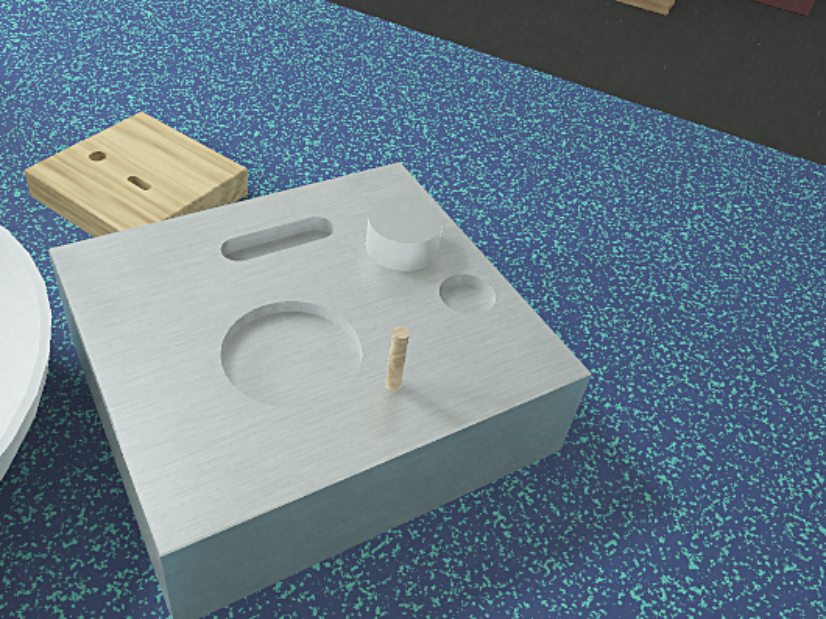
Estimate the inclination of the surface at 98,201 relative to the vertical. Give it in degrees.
90

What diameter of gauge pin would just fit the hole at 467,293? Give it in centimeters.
2.0

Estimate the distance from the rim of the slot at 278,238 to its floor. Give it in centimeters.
0.7

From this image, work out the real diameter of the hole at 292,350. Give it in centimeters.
4.4

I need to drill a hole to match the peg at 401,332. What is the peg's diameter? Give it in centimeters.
0.5

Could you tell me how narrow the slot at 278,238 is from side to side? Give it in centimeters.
1.3

